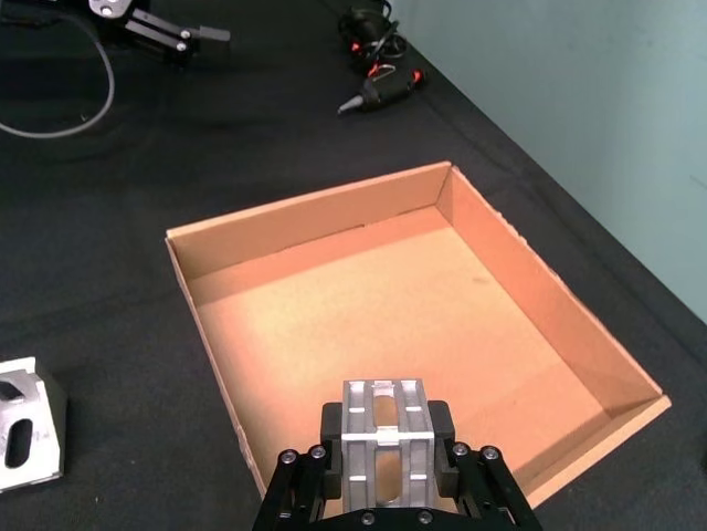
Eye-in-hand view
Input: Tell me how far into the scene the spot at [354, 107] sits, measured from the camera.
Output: 403 mm
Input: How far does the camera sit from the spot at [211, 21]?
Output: 467 mm
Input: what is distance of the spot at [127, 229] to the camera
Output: 281 mm
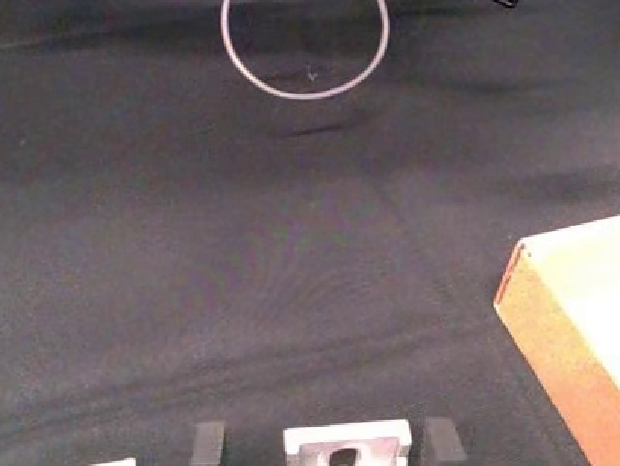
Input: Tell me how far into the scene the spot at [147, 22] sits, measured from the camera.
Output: 382 mm
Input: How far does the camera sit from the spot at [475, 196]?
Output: 290 mm
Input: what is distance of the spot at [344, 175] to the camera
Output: 295 mm
